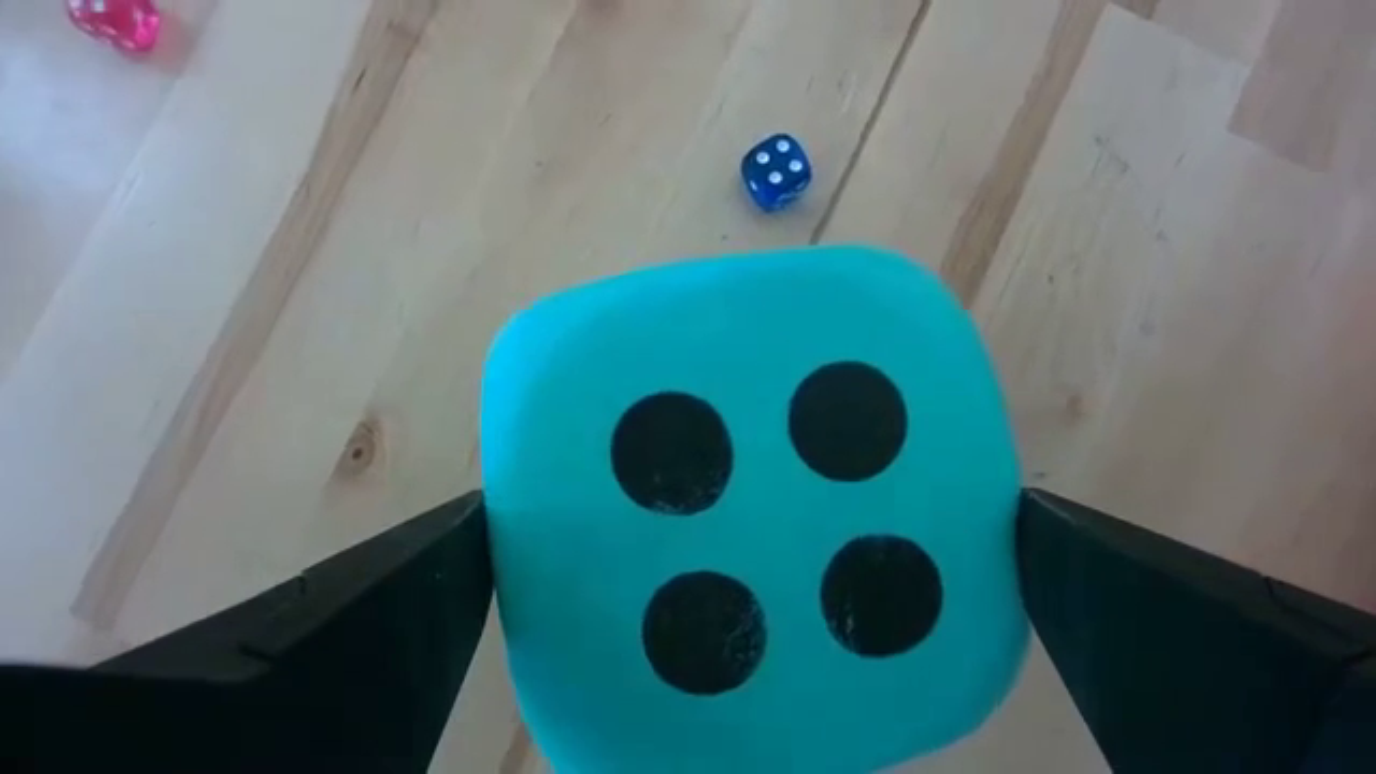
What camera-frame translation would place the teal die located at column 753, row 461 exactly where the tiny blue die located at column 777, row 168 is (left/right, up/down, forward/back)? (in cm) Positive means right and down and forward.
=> +1.1, -6.4, +6.0
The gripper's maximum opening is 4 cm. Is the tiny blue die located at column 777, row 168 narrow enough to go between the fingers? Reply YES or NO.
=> YES
